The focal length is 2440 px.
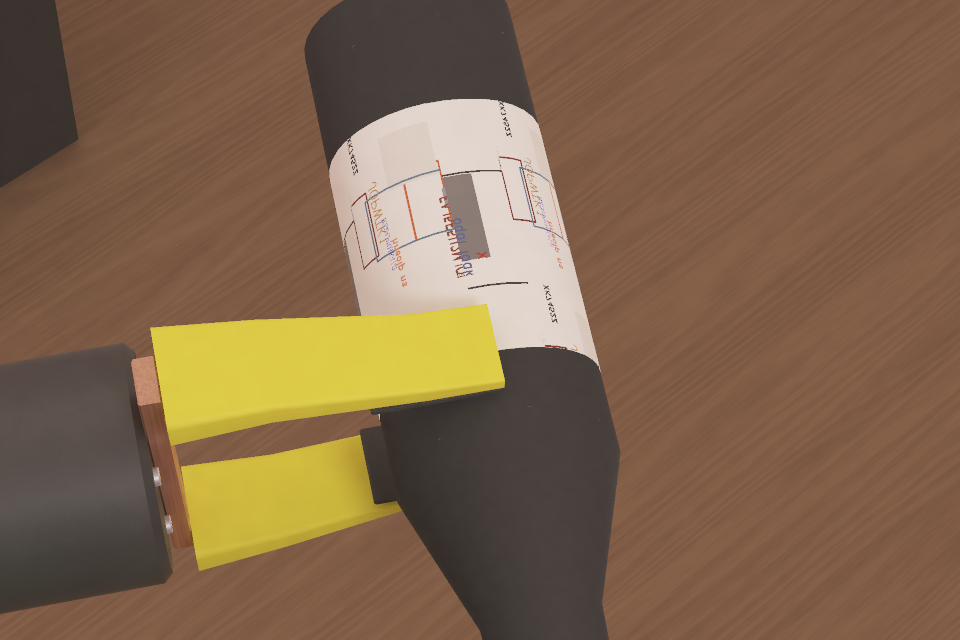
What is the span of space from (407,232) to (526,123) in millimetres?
50

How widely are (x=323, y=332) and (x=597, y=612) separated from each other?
0.099m

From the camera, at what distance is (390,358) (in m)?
0.607

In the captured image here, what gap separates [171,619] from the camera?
195.9 centimetres

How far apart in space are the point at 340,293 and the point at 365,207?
151.8 centimetres

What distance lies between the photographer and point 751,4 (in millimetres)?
2396

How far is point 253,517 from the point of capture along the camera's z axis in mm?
673

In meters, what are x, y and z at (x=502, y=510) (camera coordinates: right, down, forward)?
(0.006, 0.048, 0.610)

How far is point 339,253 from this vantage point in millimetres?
2194

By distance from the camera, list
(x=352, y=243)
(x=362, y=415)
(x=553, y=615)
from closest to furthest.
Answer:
(x=553, y=615) < (x=352, y=243) < (x=362, y=415)

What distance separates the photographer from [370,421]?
2.082 meters

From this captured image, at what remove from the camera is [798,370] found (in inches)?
83.57

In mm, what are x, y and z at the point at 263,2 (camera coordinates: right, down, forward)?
(-212, -311, 2386)

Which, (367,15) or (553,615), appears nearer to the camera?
(553,615)

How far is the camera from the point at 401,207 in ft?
2.108

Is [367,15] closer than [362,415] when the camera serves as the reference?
Yes

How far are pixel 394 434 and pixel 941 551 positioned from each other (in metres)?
1.447

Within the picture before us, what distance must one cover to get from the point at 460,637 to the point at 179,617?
8.93 inches

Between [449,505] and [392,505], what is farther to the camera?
[392,505]

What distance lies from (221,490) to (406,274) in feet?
0.292

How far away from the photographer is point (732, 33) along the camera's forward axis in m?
2.372

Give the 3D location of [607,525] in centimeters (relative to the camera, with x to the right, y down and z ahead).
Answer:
(3.3, 5.3, 62.5)

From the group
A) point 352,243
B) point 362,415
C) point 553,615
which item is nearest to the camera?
point 553,615
